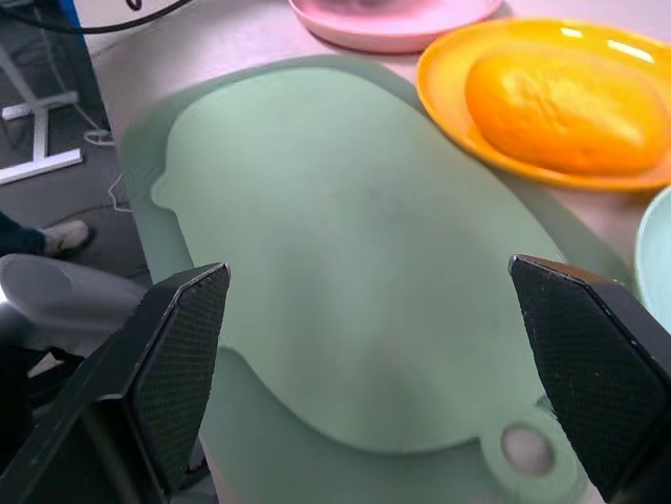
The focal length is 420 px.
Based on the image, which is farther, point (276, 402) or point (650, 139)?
point (650, 139)

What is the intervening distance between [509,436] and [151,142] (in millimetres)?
264

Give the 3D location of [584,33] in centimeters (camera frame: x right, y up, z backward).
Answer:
(20.0, 17.1, -32.1)

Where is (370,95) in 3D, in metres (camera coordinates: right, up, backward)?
(0.029, 0.112, -0.297)

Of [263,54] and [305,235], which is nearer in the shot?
[305,235]

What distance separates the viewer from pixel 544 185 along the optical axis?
230 mm

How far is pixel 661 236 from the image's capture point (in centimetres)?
19.1

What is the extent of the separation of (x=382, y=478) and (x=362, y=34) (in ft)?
1.014

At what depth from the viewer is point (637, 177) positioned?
0.220 metres

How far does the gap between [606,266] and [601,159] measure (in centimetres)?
6.2

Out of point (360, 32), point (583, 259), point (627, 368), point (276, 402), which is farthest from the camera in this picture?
point (360, 32)

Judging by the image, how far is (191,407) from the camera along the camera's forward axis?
0.246 feet

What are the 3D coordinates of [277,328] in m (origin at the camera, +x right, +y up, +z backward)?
(-0.023, -0.034, -0.183)

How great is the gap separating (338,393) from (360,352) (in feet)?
0.065

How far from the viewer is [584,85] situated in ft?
0.717

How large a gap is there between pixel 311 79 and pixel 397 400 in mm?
247

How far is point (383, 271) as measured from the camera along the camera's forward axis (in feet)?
0.658

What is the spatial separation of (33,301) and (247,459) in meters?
0.320

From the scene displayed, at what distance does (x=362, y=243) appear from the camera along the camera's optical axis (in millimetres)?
212

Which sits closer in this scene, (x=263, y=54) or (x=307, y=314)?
(x=307, y=314)

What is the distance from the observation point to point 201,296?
3.28 inches

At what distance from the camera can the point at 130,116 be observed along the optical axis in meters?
0.300

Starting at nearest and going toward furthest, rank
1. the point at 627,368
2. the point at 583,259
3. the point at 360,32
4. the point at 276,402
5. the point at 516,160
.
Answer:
the point at 627,368, the point at 276,402, the point at 583,259, the point at 516,160, the point at 360,32
